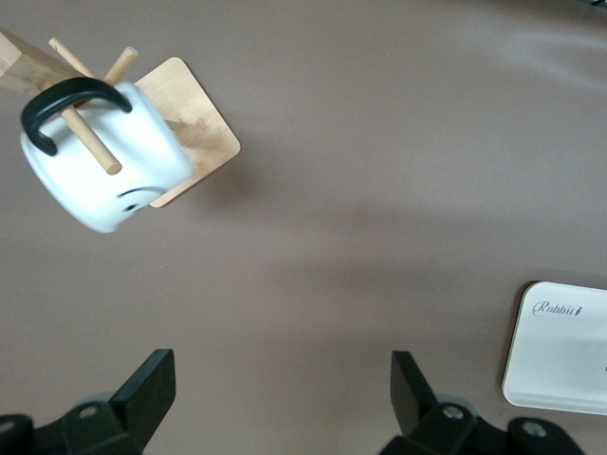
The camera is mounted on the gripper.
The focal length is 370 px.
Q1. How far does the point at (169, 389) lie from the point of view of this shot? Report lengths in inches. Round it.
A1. 6 in

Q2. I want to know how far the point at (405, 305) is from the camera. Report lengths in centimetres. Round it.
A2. 60 cm

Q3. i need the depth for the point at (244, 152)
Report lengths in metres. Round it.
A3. 0.55 m

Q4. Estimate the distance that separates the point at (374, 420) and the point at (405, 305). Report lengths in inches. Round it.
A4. 8 in

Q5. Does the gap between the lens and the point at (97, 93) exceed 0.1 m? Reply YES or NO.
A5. YES

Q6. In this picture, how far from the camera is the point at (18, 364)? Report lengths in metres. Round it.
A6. 0.56 m

